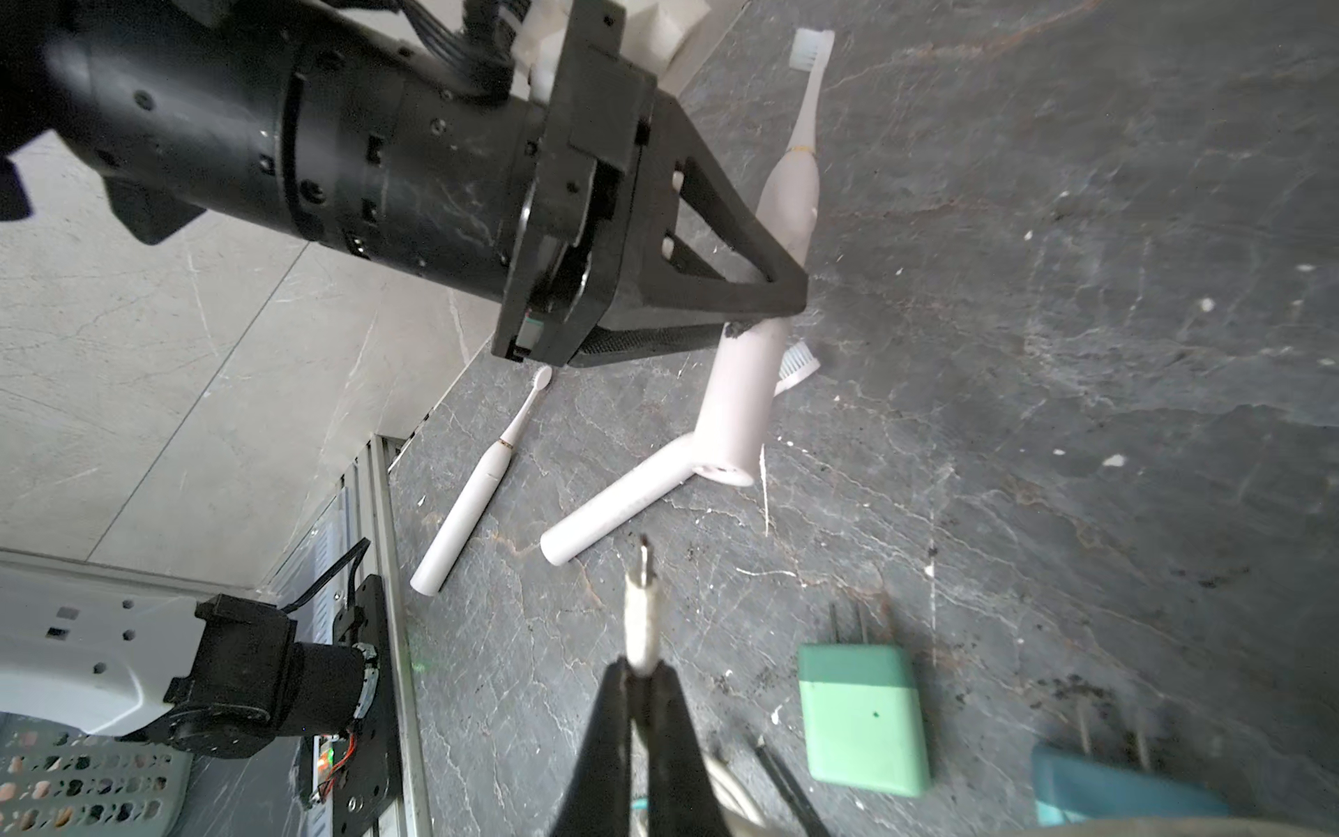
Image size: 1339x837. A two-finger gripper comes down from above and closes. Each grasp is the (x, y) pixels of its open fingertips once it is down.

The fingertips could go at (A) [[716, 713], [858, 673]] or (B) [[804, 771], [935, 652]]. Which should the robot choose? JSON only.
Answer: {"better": "B", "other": "finger_hits_object"}

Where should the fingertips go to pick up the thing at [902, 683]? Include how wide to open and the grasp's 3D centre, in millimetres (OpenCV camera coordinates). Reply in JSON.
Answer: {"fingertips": [[793, 707], [957, 718]], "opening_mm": 63, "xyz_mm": [92, 112, 192]}

